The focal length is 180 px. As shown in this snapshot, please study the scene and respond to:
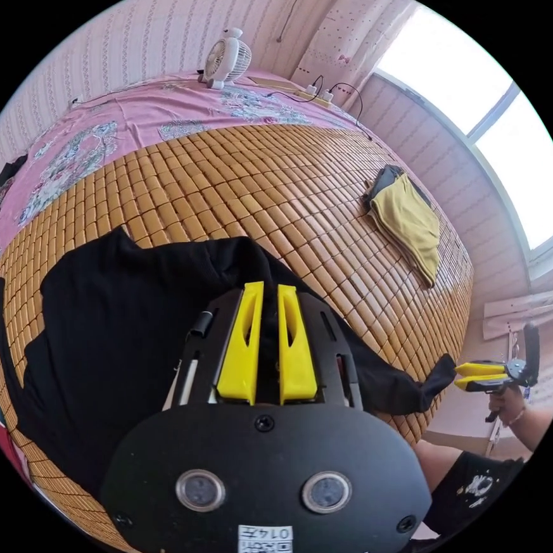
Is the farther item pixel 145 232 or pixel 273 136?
pixel 273 136

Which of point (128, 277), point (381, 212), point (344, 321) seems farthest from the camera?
point (381, 212)

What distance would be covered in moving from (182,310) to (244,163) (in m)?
0.354

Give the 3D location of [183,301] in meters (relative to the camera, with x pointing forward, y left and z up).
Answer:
(0.222, 0.127, -0.034)

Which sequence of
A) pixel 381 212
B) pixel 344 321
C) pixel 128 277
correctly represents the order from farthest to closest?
1. pixel 381 212
2. pixel 344 321
3. pixel 128 277

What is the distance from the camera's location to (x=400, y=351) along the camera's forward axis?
31.1cm

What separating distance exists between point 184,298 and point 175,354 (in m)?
0.077

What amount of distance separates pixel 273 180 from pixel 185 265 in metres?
0.279

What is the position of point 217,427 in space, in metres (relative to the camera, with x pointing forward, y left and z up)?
(0.042, 0.018, -0.048)

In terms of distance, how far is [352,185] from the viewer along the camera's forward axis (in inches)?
18.67

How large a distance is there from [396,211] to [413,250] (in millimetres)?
117

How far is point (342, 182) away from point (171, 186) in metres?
0.442

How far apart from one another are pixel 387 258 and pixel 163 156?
0.608m

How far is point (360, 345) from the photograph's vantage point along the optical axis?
0.900 feet

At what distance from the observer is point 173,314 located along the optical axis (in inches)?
8.36

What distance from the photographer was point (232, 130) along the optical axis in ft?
1.401

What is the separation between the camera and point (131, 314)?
195 mm

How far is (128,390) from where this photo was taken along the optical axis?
15.6 centimetres

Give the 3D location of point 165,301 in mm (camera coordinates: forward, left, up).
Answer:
(214, 151, -33)

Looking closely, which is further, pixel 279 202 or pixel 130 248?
pixel 279 202

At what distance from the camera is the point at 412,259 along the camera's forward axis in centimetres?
41.0

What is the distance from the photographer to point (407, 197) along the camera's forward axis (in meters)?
0.491

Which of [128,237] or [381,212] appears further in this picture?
[381,212]
